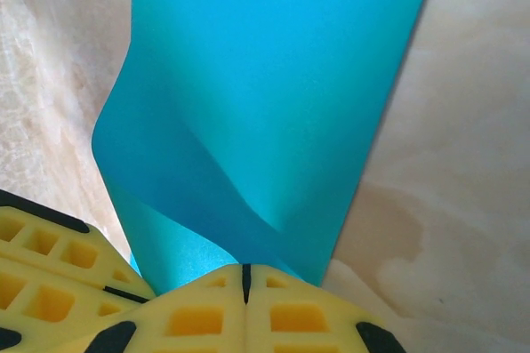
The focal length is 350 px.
In the wrist camera view, aligning the jaws with the teal sheet at pixel 238,121 takes a move of 0 cm left and 4 cm up.
